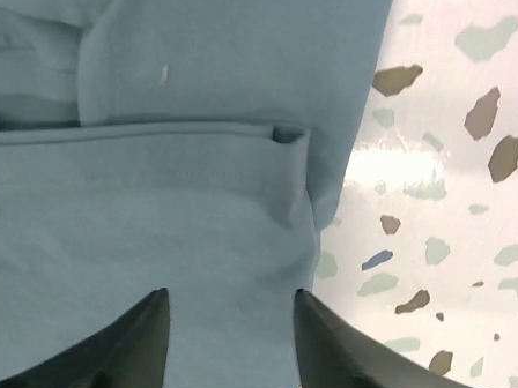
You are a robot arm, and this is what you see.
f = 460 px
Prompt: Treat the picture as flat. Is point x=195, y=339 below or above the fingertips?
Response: below

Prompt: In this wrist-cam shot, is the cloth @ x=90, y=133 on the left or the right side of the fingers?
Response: left

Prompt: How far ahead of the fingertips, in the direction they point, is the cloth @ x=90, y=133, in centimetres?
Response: 6.9

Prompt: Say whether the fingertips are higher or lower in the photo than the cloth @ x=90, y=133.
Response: lower

